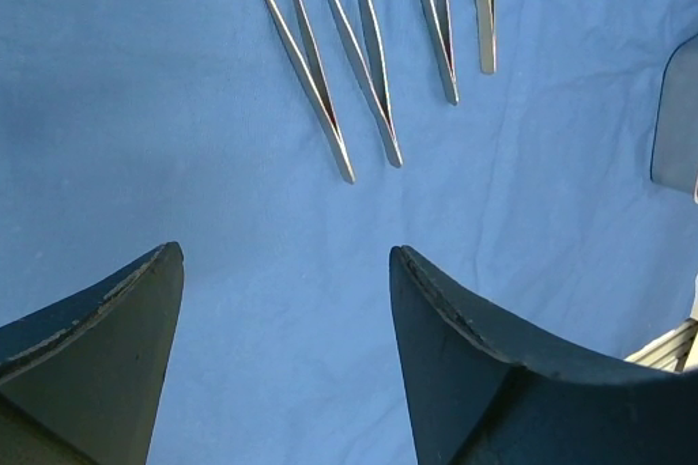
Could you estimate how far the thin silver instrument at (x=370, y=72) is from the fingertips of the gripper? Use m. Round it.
0.16 m

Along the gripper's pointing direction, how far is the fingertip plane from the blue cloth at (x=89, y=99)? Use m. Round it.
0.07 m

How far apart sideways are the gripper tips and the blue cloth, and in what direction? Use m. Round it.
left by 0.08 m

